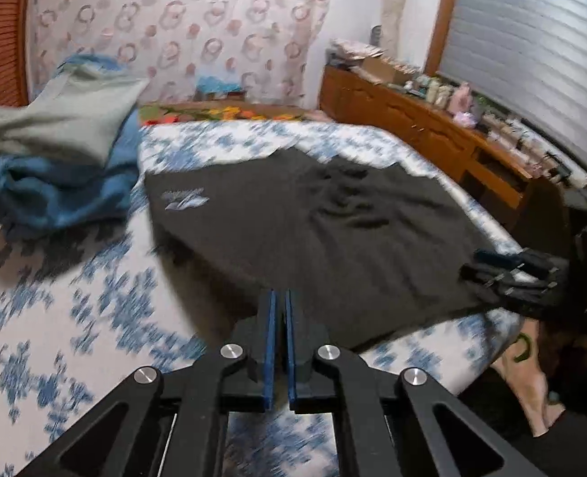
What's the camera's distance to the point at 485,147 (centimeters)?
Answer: 107 cm
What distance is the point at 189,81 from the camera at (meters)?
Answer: 1.66 m
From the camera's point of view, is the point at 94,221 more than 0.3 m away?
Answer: No
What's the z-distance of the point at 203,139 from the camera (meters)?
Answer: 0.37 m
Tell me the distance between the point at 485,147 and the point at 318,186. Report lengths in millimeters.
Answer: 1252 mm
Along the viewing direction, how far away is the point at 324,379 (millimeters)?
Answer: 72 mm
